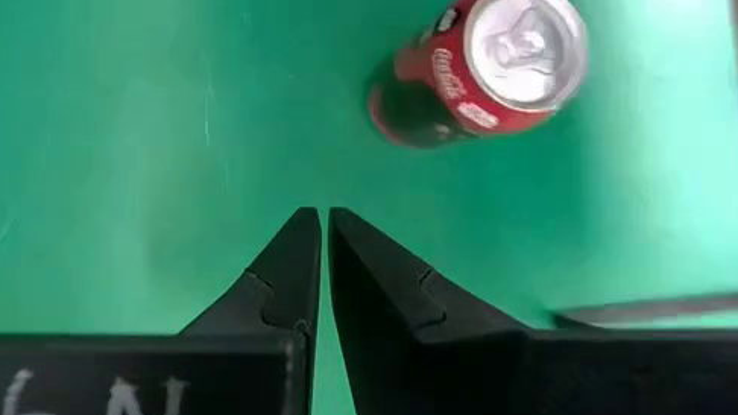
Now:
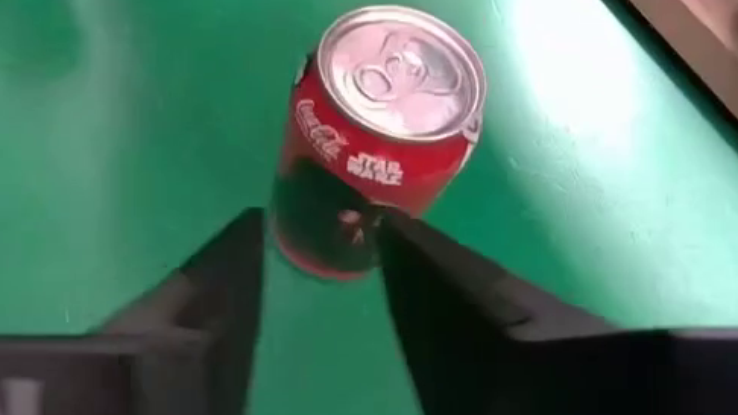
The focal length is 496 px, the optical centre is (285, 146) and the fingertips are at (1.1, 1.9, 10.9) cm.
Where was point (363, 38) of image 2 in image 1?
[507, 9]
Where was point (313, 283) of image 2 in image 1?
[387, 146]
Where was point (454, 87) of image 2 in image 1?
[557, 68]
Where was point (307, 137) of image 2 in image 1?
[435, 75]
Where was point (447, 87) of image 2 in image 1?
[552, 68]
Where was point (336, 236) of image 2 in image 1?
[425, 132]
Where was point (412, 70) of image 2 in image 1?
[532, 50]
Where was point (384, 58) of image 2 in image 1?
[516, 34]
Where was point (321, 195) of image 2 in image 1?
[427, 110]
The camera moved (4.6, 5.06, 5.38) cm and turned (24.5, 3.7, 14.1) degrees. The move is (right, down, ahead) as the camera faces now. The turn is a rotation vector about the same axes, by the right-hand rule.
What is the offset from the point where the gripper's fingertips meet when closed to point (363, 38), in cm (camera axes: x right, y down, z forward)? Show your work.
Match in image 1: (507, 9)
Lens distortion: small
With the camera's turn undone = (507, 9) rotated by (-24.5, -3.7, -14.1) degrees = (449, 181)
Parallax in y = 181 - 38 = 143 px
Pixels from centre = 181 - 146 = 35 px
Depth = (focal length * move down - pixels from centre * move ahead) / parallax = (496 * 5.06 - 35 * 5.38) / 143 = (2509.76 - 188.3) / 143 = 2321.46 / 143 = 16.2 cm
Right of the camera = (x - centre x) * depth / focal length = (363 - 285) * 16.2 / 496 = 2.5 cm
Down from the camera = (y - centre y) * depth / focal length = (38 - 146) * 16.2 / 496 = -3.5 cm
From the fingertips = (right, down, depth) - fingertips = (2.5, -3.5, 16.2) - (1.1, 1.9, 10.9) = (1.4, -5.4, 5.3) cm
Between the fingers? no
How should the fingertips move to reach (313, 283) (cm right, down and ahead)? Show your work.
Match in image 1: (387, 146)
Lens distortion: small
With the camera's turn undone = (387, 146) rotated by (-24.5, -3.7, -14.1) degrees = (385, 344)
Parallax in x = 385 - 313 = 72 px
Pixels from centre = 385 - 285 = 100 px
Depth = (focal length * move right - pixels from centre * move ahead) / parallax = (496 * 4.6 - 100 * 5.38) / 72 = (2281.6 - 538) / 72 = 1743.6 / 72 = 24.2 cm
Right of the camera = (x - centre x) * depth / focal length = (313 - 285) * 24.2 / 496 = 1.4 cm
Down from the camera = (y - centre y) * depth / focal length = (283 - 146) * 24.2 / 496 = 6.7 cm
From the fingertips = (right, down, depth) - fingertips = (1.4, 6.7, 24.2) - (1.1, 1.9, 10.9) = (0.3, 4.8, 13.3) cm
Between the fingers? no
